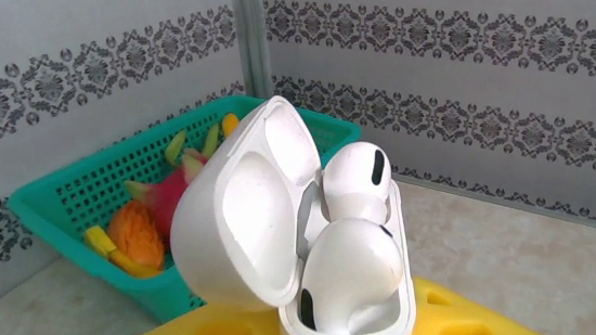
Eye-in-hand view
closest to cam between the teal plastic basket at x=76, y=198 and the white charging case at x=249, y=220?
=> the white charging case
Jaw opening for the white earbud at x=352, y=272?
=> roughly 1.4 centimeters
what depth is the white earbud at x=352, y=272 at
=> roughly 6.0 centimeters
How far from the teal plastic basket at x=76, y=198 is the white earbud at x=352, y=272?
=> roughly 55.8 centimeters
